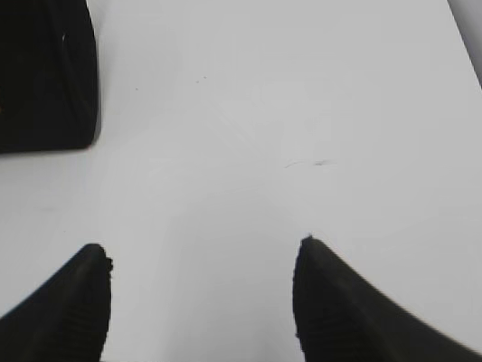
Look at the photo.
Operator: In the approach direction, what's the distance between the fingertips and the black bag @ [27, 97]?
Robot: 0.246 m
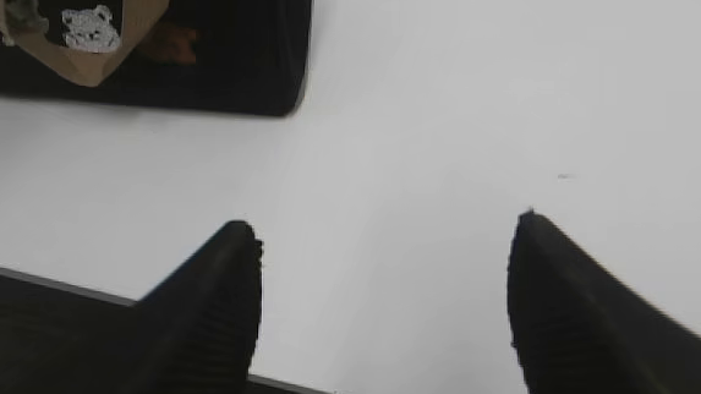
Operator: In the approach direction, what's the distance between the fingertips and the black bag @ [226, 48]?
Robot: 0.289 m
